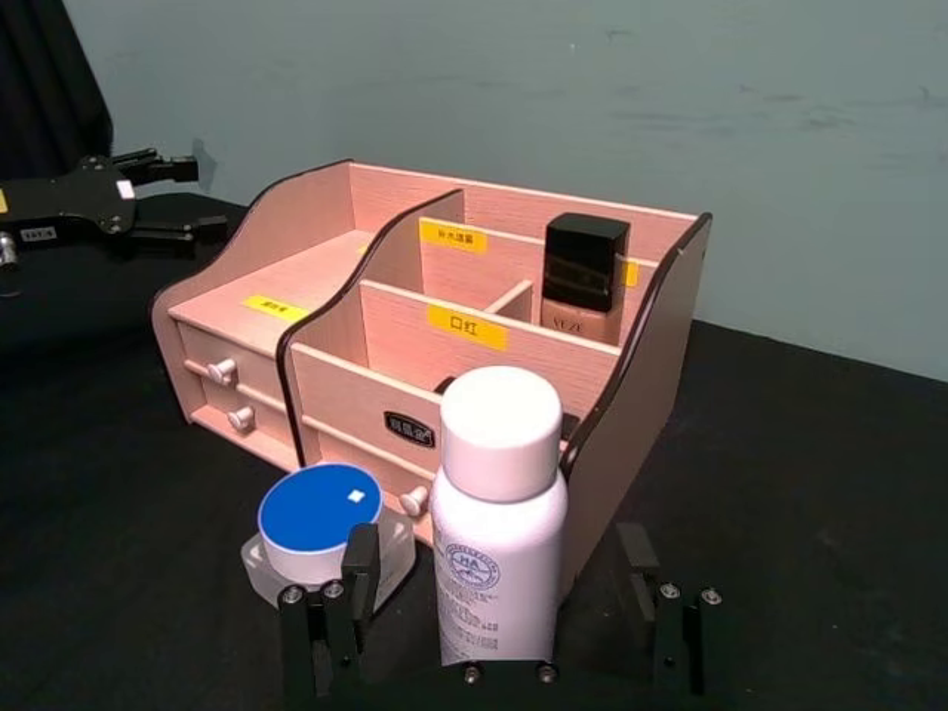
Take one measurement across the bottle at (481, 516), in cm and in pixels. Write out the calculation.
Actual size ≈ 4.1 cm
Edges: (431, 516), (566, 516)
Size in pixels = 566 − 431 = 135 px
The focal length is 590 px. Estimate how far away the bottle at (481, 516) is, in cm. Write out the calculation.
Distance from the camera = focal length × actual size ÷ size in pixels = 590 × 4.1 ÷ 135 = 17.9 cm
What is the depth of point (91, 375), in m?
0.447
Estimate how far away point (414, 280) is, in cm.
37.9
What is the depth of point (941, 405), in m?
0.397
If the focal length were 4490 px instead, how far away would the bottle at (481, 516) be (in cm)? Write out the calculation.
Distance from the camera = focal length × actual size ÷ size in pixels = 4490 × 4.1 ÷ 135 = 136.4 cm
